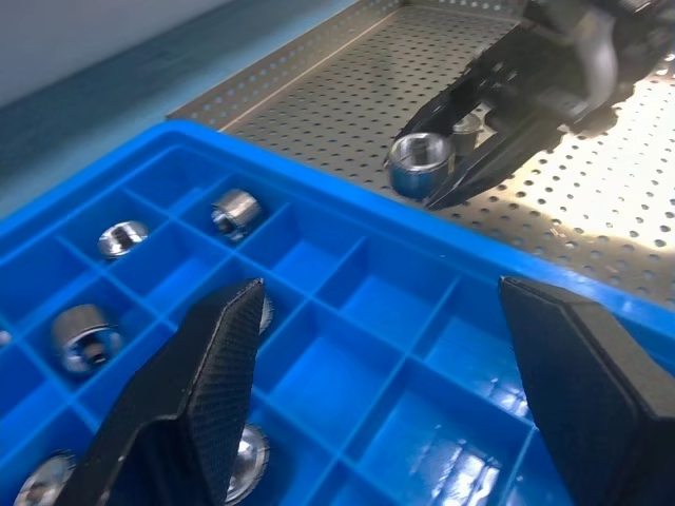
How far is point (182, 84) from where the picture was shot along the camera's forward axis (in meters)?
0.472

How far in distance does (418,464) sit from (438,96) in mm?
199

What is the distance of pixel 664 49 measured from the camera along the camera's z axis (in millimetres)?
194

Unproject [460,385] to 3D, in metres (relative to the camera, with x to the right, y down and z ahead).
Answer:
(0.052, 0.055, 0.174)

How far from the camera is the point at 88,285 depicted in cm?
23.2

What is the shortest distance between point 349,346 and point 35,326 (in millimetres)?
168

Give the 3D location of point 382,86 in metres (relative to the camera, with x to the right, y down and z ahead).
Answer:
(0.048, -0.181, 0.434)

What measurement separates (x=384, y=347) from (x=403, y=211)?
2.85 inches

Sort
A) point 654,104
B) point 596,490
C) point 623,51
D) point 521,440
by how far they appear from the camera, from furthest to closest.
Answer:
point 654,104, point 623,51, point 521,440, point 596,490

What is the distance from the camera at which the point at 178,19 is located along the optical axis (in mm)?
566

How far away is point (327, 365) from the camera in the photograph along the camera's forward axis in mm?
216

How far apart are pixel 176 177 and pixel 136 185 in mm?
29

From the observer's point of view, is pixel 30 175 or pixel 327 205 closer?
pixel 327 205

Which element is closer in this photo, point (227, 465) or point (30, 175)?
point (227, 465)

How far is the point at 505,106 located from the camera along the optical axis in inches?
8.97

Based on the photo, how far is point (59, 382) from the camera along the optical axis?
196mm

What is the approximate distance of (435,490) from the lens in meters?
0.170

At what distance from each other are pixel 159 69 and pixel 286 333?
17.36 inches

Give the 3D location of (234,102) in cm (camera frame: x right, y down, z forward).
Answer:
(-10.5, -15.8, 41.8)

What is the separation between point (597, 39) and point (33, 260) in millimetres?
327

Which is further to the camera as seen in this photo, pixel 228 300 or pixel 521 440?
pixel 521 440

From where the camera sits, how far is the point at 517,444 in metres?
0.168

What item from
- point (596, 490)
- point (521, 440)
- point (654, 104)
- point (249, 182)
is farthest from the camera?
point (654, 104)
